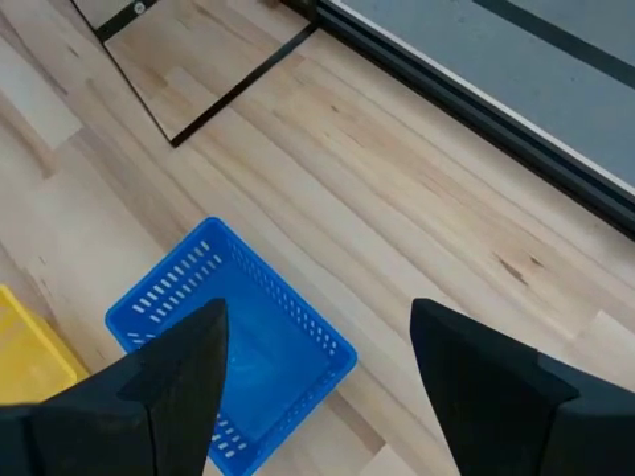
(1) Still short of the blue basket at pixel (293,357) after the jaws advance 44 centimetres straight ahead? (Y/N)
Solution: N
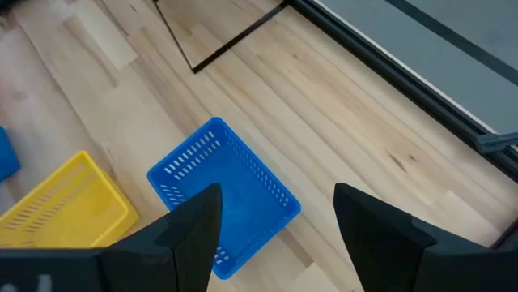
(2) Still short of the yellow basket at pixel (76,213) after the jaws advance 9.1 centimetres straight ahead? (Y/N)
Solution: Y
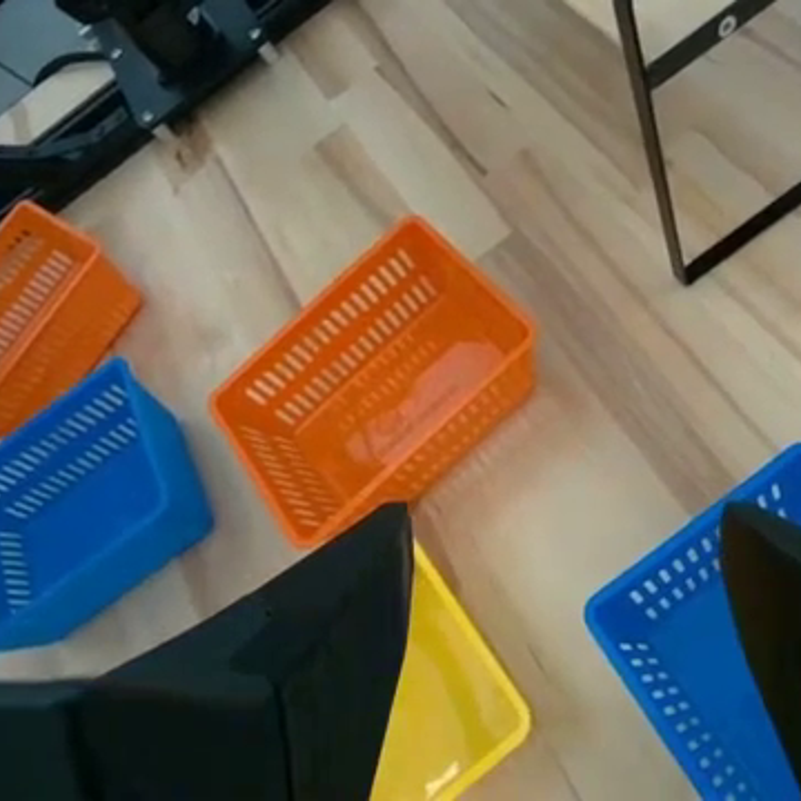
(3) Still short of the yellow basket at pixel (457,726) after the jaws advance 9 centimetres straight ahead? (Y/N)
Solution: Y
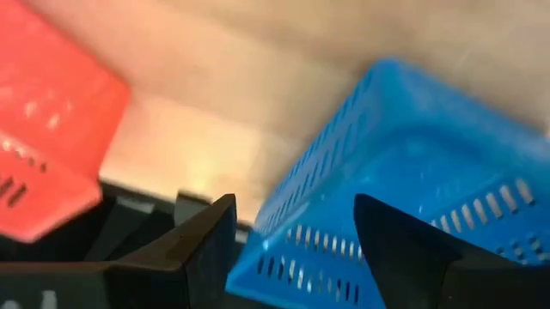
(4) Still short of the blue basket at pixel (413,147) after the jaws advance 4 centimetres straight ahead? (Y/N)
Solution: N
